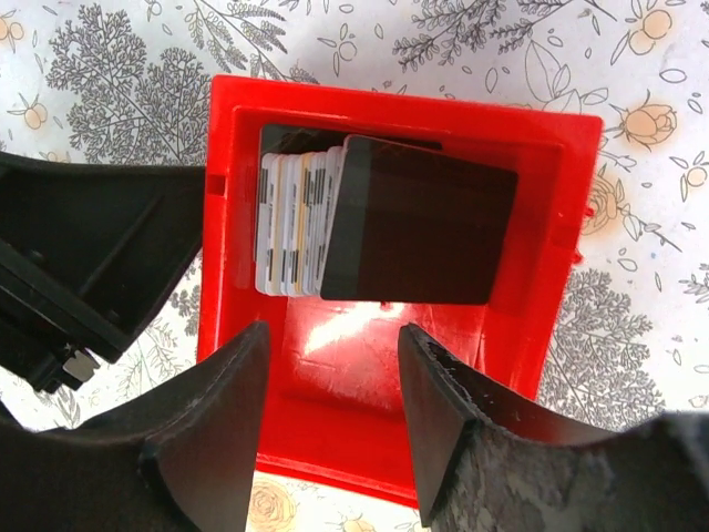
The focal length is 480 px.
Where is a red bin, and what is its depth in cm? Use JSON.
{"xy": [332, 438], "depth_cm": 23.4}
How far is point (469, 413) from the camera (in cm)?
7.7
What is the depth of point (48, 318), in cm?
13.9
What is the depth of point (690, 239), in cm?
20.3
